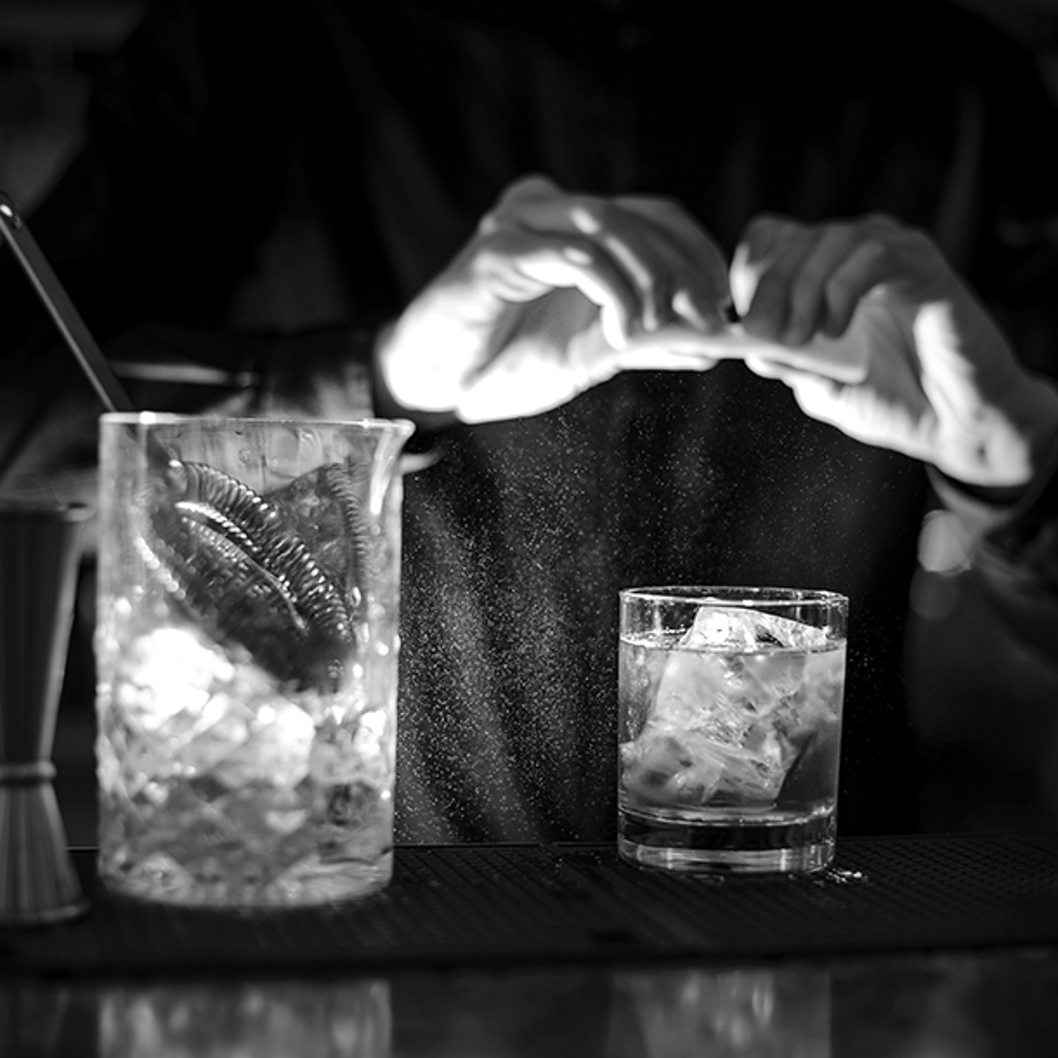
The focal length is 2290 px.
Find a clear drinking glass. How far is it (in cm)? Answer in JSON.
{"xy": [248, 656], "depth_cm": 69.6}
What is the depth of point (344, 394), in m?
0.869
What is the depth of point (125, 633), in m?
0.710
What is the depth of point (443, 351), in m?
0.863
